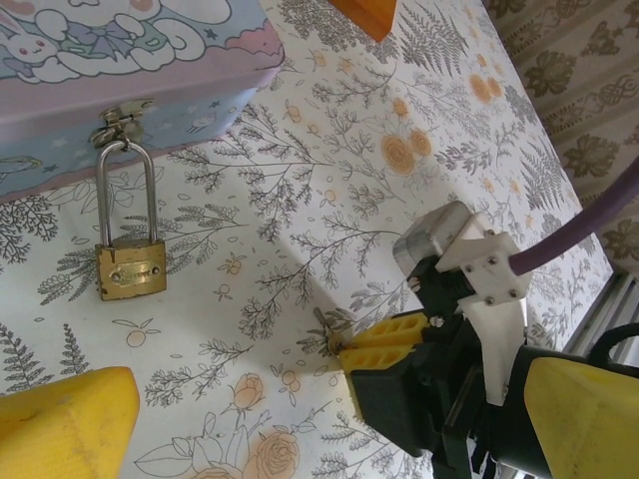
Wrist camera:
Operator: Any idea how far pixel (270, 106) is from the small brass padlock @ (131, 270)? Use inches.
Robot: 6.2
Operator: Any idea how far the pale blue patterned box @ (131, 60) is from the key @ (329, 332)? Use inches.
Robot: 7.3
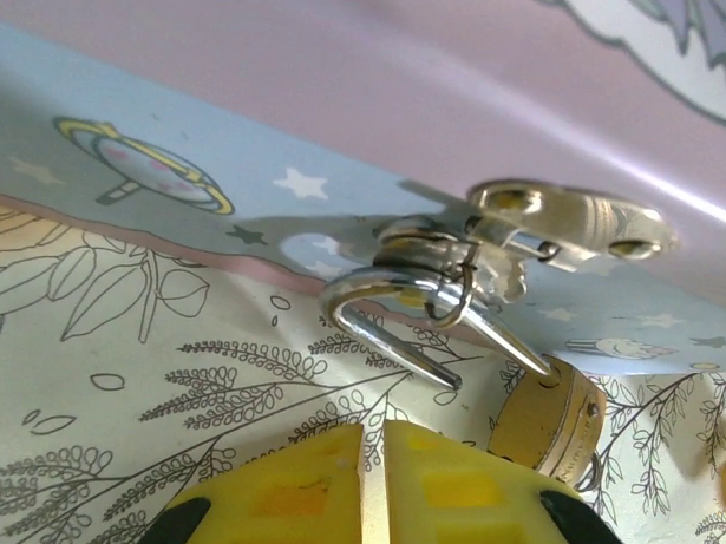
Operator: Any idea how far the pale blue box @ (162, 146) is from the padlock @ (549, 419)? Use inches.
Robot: 3.7
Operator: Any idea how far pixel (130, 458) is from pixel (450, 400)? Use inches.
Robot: 2.7
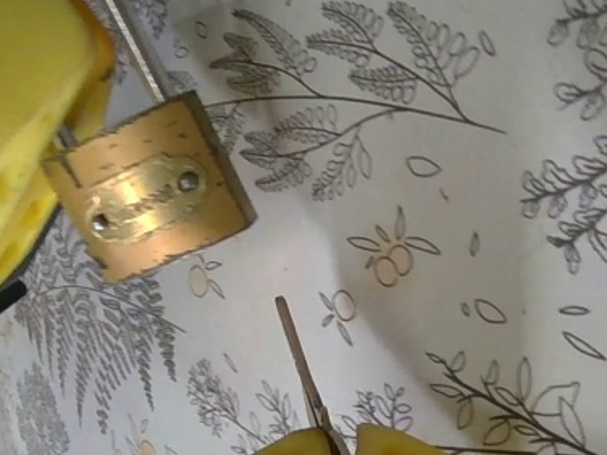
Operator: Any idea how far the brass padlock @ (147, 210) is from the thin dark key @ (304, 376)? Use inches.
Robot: 1.7
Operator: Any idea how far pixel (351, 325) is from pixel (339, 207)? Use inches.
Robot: 0.8
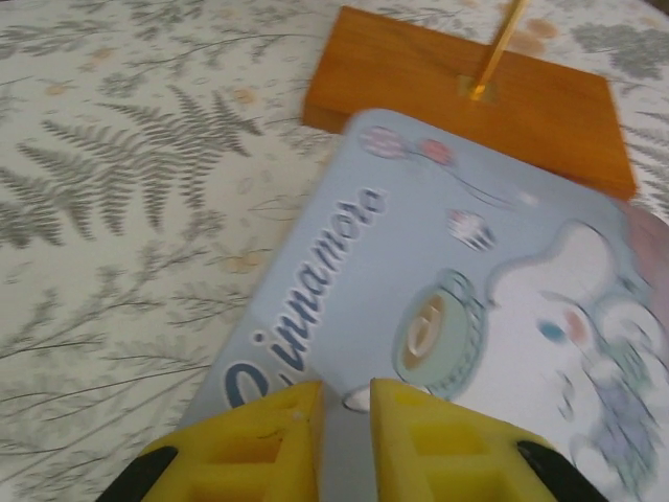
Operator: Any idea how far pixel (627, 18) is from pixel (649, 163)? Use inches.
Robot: 8.9
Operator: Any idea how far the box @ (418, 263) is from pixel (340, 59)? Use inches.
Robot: 7.8
